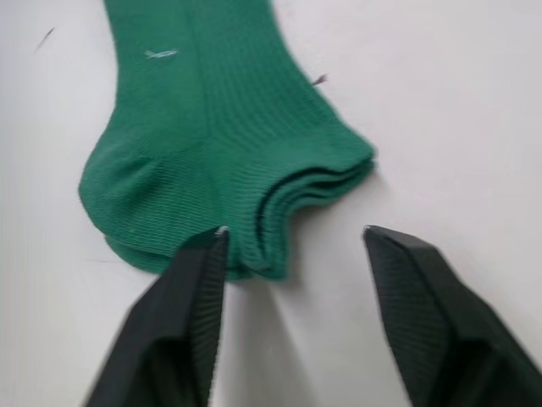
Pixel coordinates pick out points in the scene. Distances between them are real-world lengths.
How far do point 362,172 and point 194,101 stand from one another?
7.3 cm

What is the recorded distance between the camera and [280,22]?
6.65 inches

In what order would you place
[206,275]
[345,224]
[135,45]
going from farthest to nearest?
[135,45]
[345,224]
[206,275]

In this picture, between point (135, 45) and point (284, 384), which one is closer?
point (284, 384)

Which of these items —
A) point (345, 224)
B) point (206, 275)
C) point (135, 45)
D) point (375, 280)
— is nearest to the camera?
point (206, 275)

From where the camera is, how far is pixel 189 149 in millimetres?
122

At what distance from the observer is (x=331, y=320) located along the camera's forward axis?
0.106 meters

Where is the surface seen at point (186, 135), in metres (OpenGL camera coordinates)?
(-0.032, 0.025, -0.126)

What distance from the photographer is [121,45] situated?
0.165 meters

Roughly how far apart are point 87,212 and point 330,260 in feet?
0.276

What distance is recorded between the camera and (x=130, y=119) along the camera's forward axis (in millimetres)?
134

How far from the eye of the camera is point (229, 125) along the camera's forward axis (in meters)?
0.127

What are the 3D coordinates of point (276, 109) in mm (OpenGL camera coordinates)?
(3, 35, -127)

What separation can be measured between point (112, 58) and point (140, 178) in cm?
10.1

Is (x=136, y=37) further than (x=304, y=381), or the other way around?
(x=136, y=37)

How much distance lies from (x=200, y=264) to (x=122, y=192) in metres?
0.056

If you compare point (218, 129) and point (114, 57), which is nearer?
point (218, 129)

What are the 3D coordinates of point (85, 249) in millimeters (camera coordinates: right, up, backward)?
(-72, -19, -129)

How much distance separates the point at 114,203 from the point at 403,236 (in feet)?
0.296

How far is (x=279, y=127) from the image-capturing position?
12.3 centimetres

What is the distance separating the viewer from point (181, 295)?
2.48 inches

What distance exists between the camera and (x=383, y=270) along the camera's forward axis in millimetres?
85
